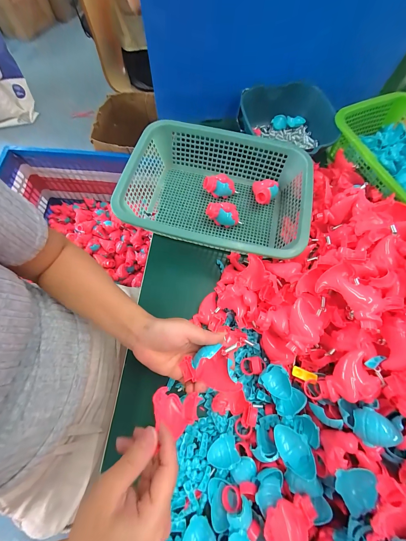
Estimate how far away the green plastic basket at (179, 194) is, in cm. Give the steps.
Endpoints: (122, 171), (312, 210)
Actual size ≈ 39.8 cm
Size in pixels = √((312 - 122)² + (210 - 171)²) = 194 px
Focal length ≈ 220 px
Distance from the camera = focal length × actual size / size in pixels = 220 × 39.8 / 194 = 45.1 cm
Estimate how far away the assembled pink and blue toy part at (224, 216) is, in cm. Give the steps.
Endpoints: (205, 213), (238, 214)
Actual size ≈ 6.9 cm
Size in pixels = √((238 - 205)² + (214 - 213)²) = 33 px
Distance from the camera = focal length × actual size / size in pixels = 220 × 6.9 / 33 = 46.0 cm
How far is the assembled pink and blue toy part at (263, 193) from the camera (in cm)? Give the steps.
Endpoints: (252, 189), (278, 189)
Actual size ≈ 5.9 cm
Size in pixels = 278 - 252 = 26 px
Distance from the camera = focal length × actual size / size in pixels = 220 × 5.9 / 26 = 49.9 cm
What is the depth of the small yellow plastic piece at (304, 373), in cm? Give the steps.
Endpoints: (292, 370), (317, 380)
Actual size ≈ 4.1 cm
Size in pixels = √((317 - 292)² + (380 - 370)²) = 27 px
Distance from the camera = focal length × actual size / size in pixels = 220 × 4.1 / 27 = 33.4 cm
